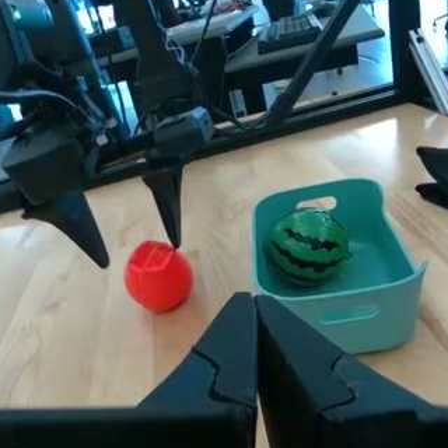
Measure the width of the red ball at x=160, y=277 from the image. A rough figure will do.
~6 cm.
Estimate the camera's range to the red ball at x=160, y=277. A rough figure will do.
~36 cm.
